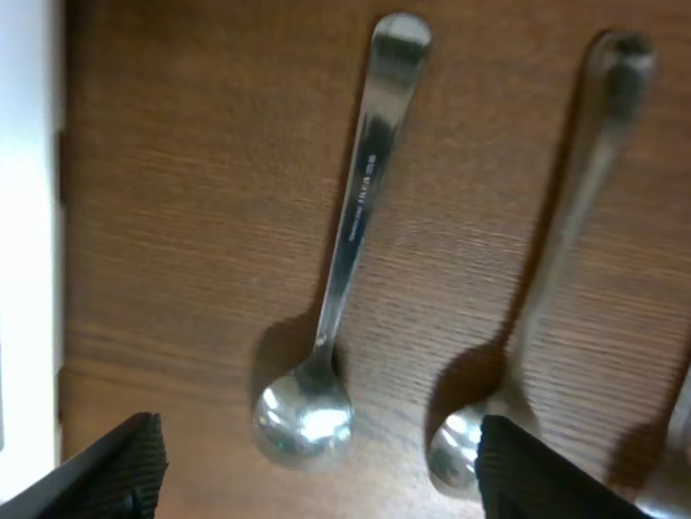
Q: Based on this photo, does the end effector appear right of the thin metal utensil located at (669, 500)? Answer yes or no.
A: no
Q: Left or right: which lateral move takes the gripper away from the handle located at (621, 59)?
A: left
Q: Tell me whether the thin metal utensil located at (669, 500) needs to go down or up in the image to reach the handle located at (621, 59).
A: up
